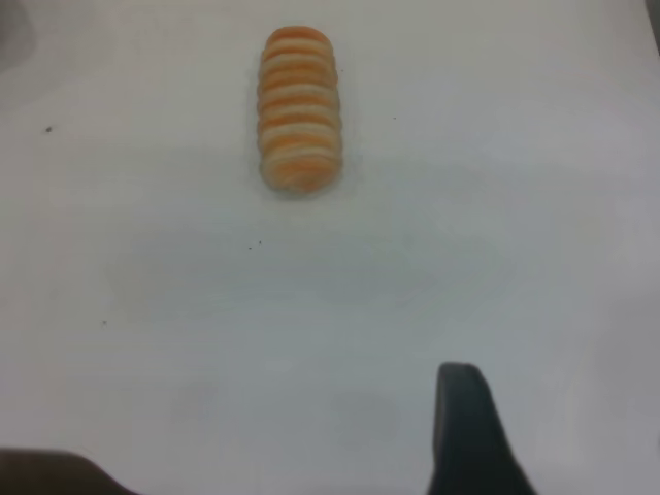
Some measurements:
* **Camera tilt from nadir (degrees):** 27
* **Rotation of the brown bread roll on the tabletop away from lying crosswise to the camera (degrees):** 87
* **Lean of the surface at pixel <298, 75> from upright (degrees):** 86
